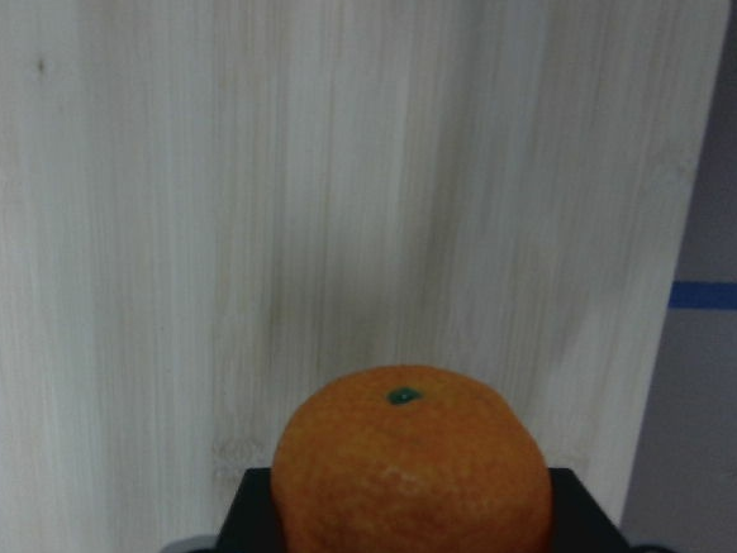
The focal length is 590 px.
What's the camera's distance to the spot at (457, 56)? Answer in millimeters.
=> 178 millimeters.
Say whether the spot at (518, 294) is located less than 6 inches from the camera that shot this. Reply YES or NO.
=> NO.
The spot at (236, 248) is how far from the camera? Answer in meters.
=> 0.188 meters.
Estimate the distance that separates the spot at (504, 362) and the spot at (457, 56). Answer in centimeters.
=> 10.1 centimeters.
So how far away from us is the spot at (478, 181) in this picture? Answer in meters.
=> 0.187 meters.
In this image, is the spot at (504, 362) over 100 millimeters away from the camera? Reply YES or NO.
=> YES.
